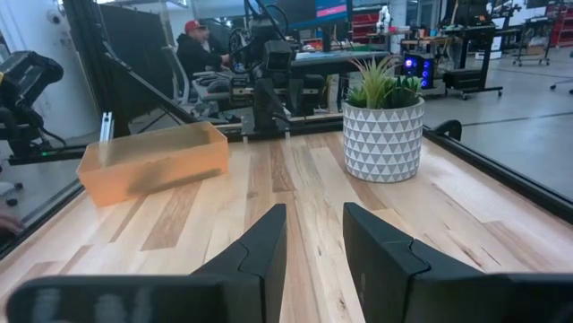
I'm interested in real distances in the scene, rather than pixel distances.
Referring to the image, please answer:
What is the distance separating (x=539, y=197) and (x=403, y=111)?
212 mm

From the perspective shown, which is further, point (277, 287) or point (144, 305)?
point (277, 287)

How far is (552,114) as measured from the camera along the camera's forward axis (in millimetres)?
3217

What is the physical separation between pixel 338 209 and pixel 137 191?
13.57 inches

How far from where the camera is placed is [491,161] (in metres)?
0.484

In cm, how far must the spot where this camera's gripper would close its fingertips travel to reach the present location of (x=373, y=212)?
32.0

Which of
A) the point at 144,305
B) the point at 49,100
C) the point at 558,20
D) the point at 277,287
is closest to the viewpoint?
the point at 144,305

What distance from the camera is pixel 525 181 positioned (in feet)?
1.362

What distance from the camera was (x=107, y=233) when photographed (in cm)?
41.2

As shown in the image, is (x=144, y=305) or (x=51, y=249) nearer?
(x=144, y=305)

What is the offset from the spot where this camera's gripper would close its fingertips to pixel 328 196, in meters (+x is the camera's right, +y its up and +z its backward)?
(0.053, -0.033, -0.349)

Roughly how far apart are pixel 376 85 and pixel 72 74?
14.331ft

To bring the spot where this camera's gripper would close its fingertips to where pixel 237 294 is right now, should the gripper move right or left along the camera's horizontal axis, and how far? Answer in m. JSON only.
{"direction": "left", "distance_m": 0.017}

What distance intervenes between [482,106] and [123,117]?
14.045ft

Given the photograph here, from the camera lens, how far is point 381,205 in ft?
1.381

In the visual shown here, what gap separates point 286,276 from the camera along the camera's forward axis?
309 millimetres

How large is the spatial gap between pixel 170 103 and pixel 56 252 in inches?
15.84

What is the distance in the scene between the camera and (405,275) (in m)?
0.060

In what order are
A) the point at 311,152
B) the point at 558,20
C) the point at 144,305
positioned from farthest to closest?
the point at 558,20 → the point at 311,152 → the point at 144,305

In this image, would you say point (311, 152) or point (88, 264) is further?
point (311, 152)

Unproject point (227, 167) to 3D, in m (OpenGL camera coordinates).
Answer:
(-0.116, -0.008, -0.564)

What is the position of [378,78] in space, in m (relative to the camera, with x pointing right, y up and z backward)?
(0.140, 0.130, -0.446)

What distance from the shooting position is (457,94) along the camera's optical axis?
4396 millimetres

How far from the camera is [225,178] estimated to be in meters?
0.550

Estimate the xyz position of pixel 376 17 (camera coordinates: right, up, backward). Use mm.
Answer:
(1431, 2335, -4643)

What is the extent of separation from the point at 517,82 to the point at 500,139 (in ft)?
9.133

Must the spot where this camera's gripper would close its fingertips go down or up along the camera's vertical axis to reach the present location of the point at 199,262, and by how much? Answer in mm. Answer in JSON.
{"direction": "down", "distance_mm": 98}
